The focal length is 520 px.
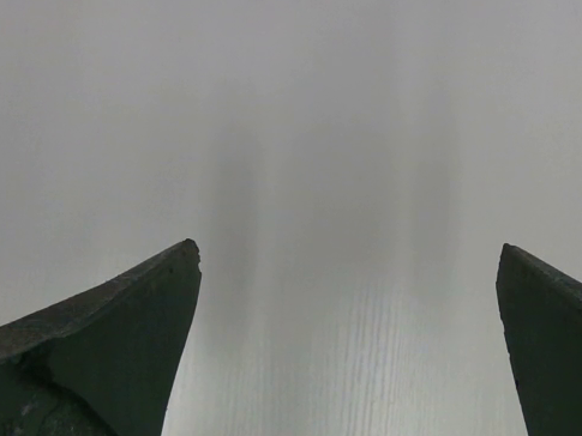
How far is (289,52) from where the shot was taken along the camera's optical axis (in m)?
0.345

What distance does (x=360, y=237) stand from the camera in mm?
332

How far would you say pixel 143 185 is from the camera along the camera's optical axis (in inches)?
12.66

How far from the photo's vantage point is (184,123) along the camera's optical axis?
0.330 meters

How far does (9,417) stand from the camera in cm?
7.1

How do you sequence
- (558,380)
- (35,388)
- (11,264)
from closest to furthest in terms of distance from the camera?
(35,388) < (558,380) < (11,264)

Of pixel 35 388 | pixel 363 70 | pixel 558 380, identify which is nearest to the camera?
pixel 35 388

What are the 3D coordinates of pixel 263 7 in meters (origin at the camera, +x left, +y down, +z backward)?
(0.018, -0.142, -0.348)

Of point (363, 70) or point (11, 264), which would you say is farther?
point (363, 70)

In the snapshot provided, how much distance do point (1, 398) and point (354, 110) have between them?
30.1 centimetres

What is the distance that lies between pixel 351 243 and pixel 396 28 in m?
0.159

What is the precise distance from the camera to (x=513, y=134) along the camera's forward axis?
356 mm

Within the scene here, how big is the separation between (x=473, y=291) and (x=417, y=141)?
0.108m

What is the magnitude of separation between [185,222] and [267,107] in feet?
0.294

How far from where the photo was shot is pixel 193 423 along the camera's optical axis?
305mm

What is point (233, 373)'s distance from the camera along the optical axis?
0.311 metres

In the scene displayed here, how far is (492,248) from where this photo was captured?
1.119ft

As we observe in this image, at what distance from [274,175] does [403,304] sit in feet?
0.383

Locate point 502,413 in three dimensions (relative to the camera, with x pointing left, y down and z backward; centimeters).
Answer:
(-13.6, 12.7, -32.6)

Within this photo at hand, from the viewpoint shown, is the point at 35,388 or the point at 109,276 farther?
the point at 109,276

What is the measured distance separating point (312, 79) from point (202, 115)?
0.250ft

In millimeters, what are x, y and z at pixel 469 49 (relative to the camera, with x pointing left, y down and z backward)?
(-131, -124, -362)

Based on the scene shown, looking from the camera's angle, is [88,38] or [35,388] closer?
[35,388]
